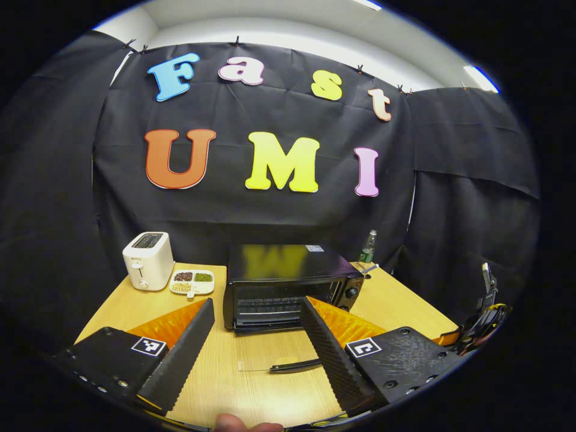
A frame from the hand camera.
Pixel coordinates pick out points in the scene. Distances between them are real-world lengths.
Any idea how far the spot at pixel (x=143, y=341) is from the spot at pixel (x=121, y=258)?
87.4 centimeters.

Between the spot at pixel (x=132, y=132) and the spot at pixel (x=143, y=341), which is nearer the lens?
The spot at pixel (x=143, y=341).

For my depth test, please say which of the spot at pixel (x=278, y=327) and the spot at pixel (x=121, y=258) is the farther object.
The spot at pixel (x=121, y=258).

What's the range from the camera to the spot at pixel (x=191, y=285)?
50.9 centimeters.

